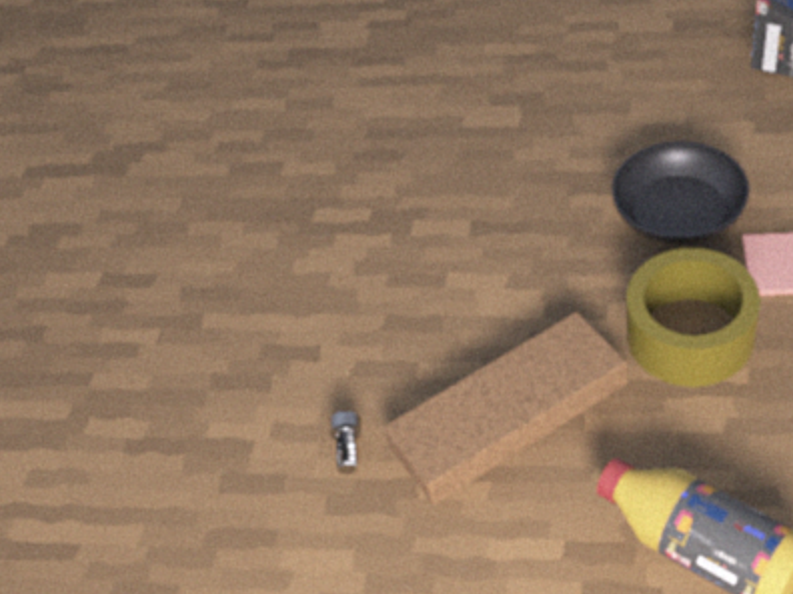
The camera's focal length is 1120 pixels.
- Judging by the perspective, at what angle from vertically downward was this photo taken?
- ~42 deg
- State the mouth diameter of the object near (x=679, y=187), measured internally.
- ~0.11 meters
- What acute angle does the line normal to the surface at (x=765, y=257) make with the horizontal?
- ~90 deg
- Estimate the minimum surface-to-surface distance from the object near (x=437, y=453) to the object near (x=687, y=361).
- ~0.02 meters
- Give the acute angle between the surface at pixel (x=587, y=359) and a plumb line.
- ~90 deg
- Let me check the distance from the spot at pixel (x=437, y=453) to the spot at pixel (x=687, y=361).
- ~0.20 meters
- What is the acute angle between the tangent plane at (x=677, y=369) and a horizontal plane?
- ~90 deg
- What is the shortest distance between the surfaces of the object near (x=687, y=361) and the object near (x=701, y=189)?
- ~0.03 meters
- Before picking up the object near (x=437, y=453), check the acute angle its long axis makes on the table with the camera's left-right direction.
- ~31 deg
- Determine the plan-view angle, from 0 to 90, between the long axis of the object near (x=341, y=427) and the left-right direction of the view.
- ~86 deg
